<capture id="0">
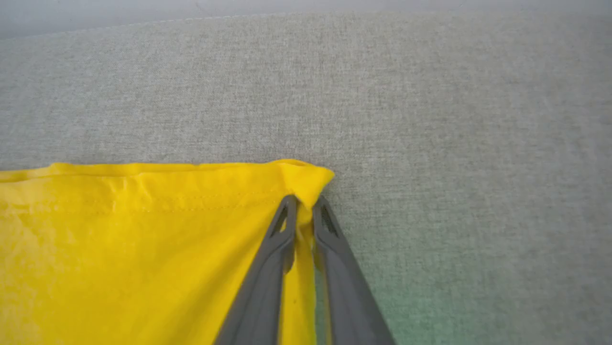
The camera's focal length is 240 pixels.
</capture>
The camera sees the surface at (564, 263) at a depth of 108 mm.
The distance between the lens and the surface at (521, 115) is 130 mm.
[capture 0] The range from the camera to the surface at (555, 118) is 130 mm.
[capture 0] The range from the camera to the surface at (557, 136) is 128 mm.
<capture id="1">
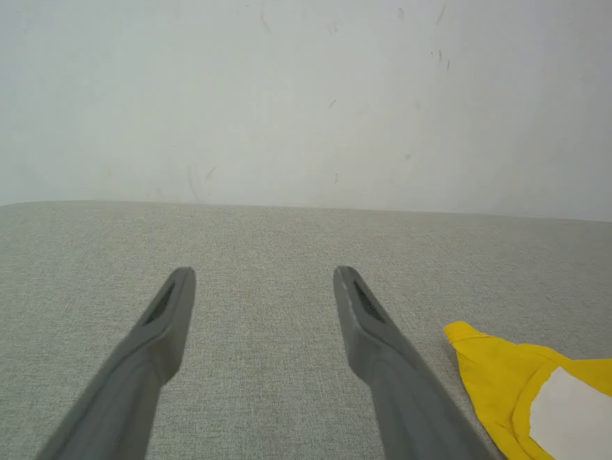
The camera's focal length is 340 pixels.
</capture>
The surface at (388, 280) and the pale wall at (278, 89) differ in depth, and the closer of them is the surface at (388, 280).
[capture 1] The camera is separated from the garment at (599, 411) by 219 mm.
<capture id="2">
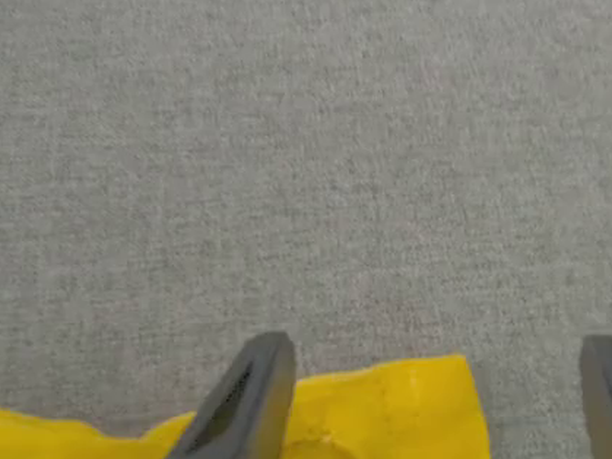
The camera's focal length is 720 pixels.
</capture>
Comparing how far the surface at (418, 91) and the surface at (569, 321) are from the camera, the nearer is the surface at (569, 321).
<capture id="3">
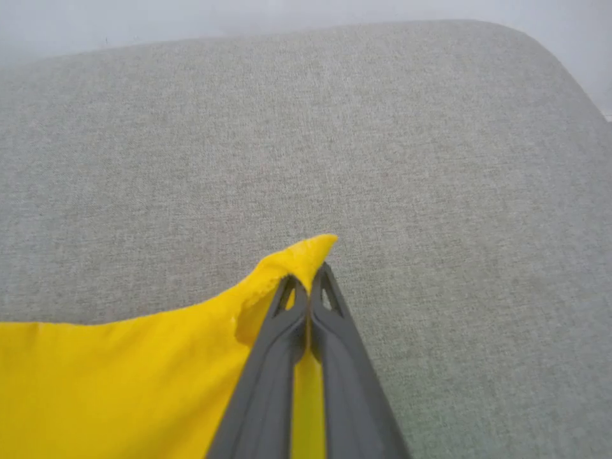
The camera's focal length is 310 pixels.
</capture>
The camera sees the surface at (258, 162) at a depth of 184 mm.
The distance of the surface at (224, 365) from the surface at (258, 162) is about 111 mm.
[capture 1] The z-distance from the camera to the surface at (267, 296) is 290 mm.
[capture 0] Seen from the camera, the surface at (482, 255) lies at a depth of 110 mm.
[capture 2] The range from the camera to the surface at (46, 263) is 156 mm.
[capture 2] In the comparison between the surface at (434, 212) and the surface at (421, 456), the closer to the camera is the surface at (421, 456).
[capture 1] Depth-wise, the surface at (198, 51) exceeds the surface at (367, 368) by 421 mm.
